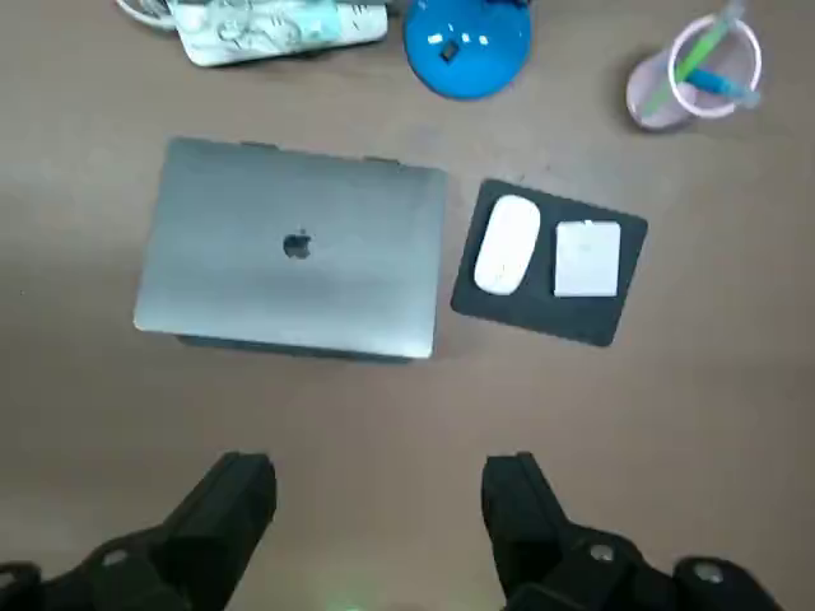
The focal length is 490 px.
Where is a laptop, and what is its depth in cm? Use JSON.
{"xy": [282, 248], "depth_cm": 51.3}
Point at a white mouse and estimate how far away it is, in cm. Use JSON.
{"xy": [507, 247], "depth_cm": 56.2}
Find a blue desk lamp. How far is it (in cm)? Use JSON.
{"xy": [465, 45], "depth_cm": 53.7}
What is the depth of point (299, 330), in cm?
50.4
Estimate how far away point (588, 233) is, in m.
0.58
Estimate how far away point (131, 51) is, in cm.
53.6
